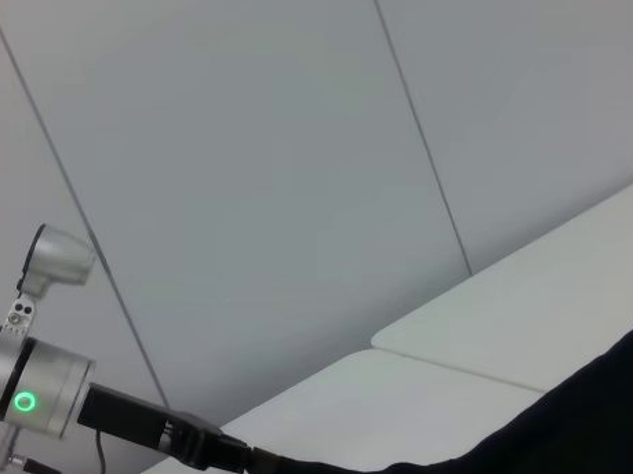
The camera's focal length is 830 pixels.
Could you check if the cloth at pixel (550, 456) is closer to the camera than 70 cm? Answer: Yes.
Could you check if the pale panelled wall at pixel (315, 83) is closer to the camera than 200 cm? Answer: Yes.
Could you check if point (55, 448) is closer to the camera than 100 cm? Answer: Yes.
